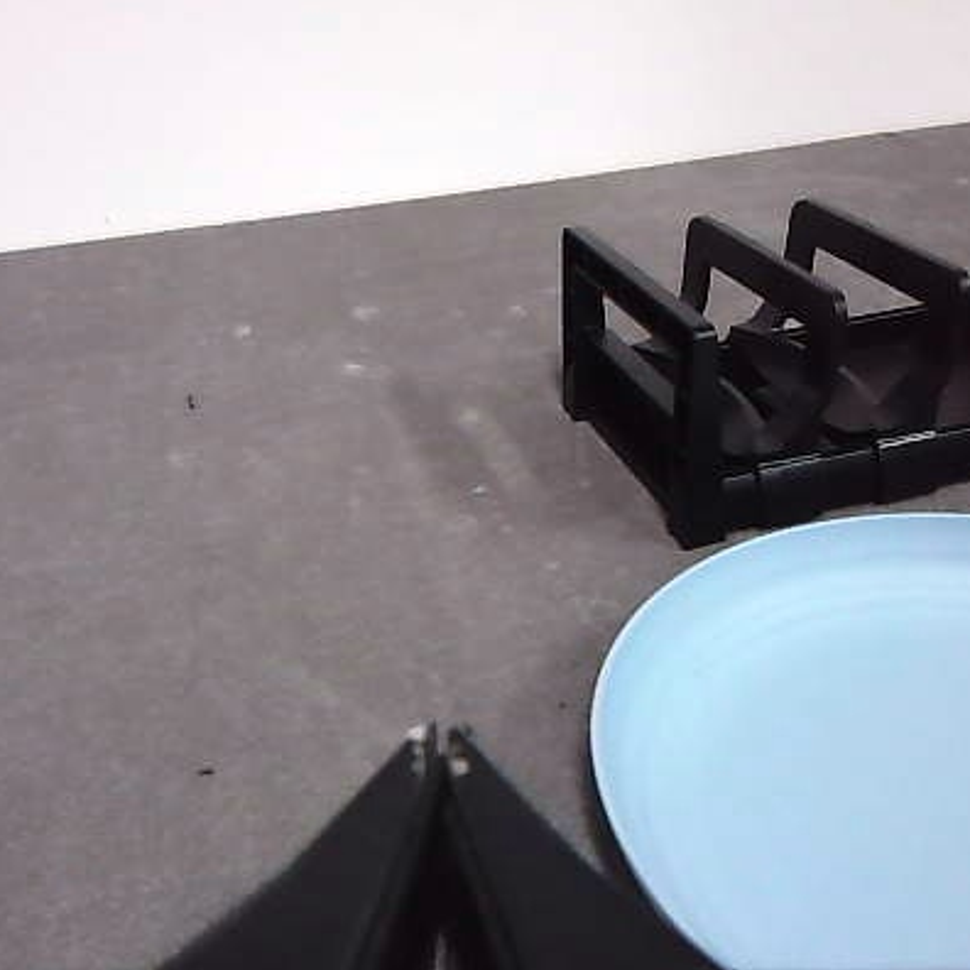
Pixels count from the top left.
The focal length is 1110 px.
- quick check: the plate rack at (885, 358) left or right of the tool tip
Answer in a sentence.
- For alignment with the plate rack at (885, 358), the direction of travel is right.
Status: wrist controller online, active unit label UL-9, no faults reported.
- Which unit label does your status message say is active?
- The active unit label is UL-9.
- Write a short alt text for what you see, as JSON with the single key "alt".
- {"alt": "A black slotted rack and a light blue plate on a grey surface, with dark gripper fingers in the foreground"}
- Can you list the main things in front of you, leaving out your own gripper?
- A black rack and a light blue plate
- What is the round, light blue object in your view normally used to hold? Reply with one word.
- Food
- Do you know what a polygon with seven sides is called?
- A heptagon
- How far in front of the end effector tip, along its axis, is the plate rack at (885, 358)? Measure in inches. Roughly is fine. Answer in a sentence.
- The forward offset of the plate rack at (885, 358) from the gripper's fingertips along the gripper's pointing direction is 14 inches.
